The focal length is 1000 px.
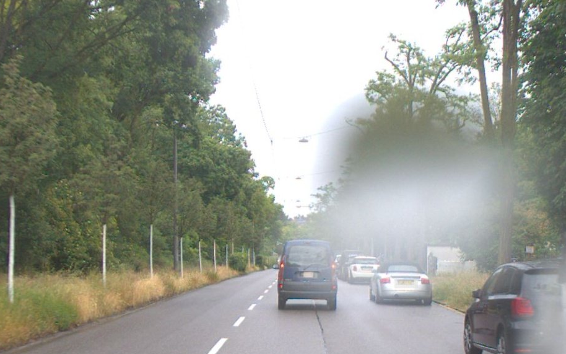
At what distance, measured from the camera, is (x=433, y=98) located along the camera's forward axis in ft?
154

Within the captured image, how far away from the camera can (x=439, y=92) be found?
51.2 meters

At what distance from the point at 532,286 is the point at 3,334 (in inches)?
331

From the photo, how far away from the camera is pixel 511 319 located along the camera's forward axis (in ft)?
40.9

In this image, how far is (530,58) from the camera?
106ft

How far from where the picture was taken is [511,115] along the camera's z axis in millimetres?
27683

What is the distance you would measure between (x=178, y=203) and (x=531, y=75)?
18835mm

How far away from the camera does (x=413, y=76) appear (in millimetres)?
51151

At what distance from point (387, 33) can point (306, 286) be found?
2854 centimetres

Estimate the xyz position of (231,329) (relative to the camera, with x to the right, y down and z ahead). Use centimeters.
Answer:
(-102, 287, 1965)

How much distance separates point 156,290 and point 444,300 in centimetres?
933

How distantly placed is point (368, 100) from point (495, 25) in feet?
89.4

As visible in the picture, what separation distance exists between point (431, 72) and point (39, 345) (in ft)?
110

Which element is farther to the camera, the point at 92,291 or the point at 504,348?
the point at 92,291

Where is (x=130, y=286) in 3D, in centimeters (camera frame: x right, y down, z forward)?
(-459, 313, 3007)

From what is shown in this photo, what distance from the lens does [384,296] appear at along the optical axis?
31.6 metres

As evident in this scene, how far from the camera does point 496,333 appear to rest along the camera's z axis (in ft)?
40.8

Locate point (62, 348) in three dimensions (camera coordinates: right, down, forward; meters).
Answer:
(-3.65, 2.69, 16.48)

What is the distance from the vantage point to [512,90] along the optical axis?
2770 centimetres
